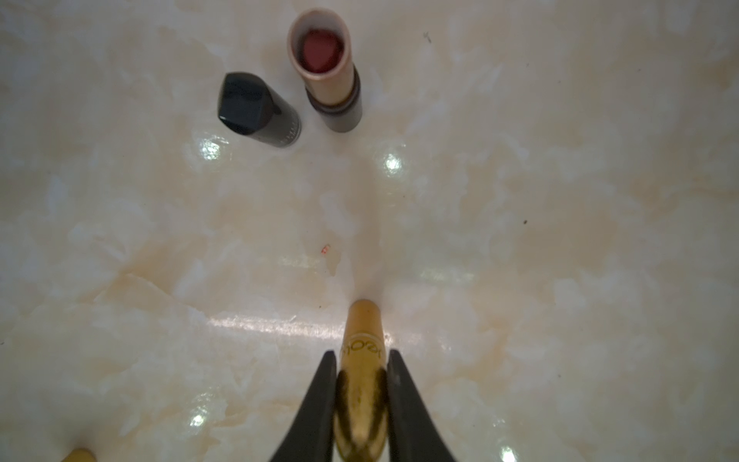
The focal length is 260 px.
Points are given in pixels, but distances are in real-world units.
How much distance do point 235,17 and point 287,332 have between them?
0.15m

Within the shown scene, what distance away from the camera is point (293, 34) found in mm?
68

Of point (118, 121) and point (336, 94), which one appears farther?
point (118, 121)

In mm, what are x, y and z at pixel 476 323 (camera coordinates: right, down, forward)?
(63, 51, 140)

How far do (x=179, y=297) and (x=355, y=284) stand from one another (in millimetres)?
98

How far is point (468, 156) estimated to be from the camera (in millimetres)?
129

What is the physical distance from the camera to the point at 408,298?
5.47 inches

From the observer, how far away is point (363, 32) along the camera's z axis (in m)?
0.12

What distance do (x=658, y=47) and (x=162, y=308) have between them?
278 millimetres

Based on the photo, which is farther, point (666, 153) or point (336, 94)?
point (666, 153)

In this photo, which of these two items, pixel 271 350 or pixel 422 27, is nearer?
pixel 422 27

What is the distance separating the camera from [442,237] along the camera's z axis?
13.4 cm

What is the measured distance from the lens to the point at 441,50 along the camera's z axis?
12.3cm

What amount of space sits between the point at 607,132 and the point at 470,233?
0.08 m

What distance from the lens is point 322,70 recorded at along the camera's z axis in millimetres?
71

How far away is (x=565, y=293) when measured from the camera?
0.448 feet

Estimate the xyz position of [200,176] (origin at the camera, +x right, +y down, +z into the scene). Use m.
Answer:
(-0.083, -0.022, 0.134)

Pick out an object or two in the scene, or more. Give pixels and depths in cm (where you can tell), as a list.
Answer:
- open lipstick [332, 79]: 7.1 cm
- dark cap [256, 106]: 9.0 cm
- gold lipstick [362, 331]
